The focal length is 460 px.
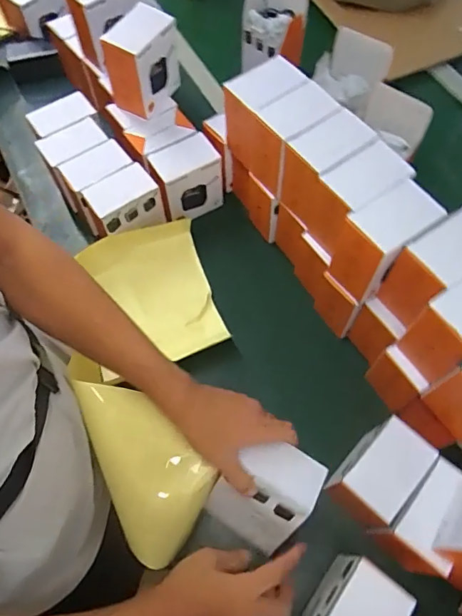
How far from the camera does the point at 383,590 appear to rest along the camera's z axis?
45.2 cm

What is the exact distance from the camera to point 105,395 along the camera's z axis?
48.8 centimetres

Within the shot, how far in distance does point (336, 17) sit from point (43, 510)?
1174mm

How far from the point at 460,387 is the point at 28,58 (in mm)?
1006

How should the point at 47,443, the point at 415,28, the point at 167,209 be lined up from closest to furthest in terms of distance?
the point at 47,443 → the point at 167,209 → the point at 415,28

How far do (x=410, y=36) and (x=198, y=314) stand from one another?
820 millimetres

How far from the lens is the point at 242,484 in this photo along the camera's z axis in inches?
19.15

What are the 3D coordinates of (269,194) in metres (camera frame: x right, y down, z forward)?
(0.056, -0.168, 0.683)

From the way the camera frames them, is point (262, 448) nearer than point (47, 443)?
No

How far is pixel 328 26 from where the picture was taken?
1109 mm

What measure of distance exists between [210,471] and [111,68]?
0.606 m

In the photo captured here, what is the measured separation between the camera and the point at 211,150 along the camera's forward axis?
2.333 ft

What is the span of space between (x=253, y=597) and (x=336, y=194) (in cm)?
43.6

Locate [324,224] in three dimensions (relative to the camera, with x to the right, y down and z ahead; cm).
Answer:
(11.9, -10.7, 59.4)

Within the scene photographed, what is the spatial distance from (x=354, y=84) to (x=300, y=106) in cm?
23.1

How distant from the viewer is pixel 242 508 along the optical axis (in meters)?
0.556

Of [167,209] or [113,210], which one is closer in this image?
[113,210]

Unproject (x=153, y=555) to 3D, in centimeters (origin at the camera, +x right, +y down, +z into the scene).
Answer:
(-8.6, 27.3, 51.2)

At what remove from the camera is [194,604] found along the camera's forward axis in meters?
0.445

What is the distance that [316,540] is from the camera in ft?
1.926

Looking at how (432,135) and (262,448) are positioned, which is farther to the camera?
(432,135)

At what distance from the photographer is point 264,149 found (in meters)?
0.607

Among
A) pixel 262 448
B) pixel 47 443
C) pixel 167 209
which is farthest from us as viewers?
pixel 167 209
